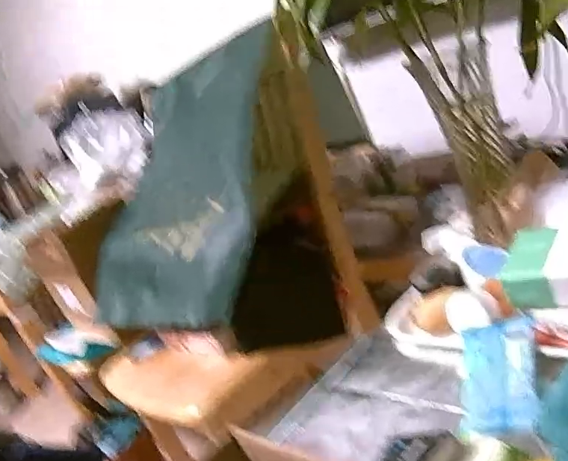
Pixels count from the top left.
What's the depth to the spot at [412, 2], in millimetres?
595
What's the depth to the spot at [71, 304], in millimetres?
1293
What's the depth to the spot at [426, 449], in millimetres?
411
What's the depth to the spot at [560, 281], in millimetres?
486
What's the depth to the spot at [217, 198], in millimetres?
913
What's the depth to the spot at [46, 270], in millimetres?
1296
